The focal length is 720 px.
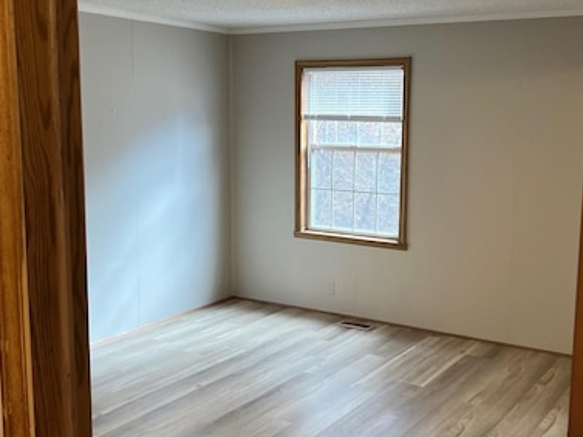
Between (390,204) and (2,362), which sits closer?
(2,362)

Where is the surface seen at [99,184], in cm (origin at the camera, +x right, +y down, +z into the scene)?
(-140, -25, 528)

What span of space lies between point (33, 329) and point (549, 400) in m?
3.95

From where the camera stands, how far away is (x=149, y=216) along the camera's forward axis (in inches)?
227

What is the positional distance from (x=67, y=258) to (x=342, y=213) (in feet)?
17.0

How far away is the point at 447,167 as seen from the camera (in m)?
5.47

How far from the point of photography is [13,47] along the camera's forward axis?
0.96 meters

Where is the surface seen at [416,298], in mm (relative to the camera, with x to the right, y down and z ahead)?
(1015, 650, 5772)

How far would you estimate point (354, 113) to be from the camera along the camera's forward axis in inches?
233

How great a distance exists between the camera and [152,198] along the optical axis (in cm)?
576

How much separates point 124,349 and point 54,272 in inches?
173

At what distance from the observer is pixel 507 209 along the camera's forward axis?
17.2 ft

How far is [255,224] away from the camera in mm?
6553

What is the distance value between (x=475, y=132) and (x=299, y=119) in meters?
1.56

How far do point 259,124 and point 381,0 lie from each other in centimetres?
213

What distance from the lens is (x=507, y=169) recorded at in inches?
205

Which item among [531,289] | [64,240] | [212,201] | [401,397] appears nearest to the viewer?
[64,240]

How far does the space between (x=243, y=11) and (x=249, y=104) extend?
4.34 ft

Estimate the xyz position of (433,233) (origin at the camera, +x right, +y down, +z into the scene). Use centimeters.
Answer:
(112, 12, 561)

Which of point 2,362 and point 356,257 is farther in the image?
point 356,257

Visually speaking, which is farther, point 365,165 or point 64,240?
point 365,165

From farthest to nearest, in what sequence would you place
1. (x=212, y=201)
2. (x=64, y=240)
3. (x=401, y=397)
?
(x=212, y=201) > (x=401, y=397) > (x=64, y=240)

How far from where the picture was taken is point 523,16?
5020 mm
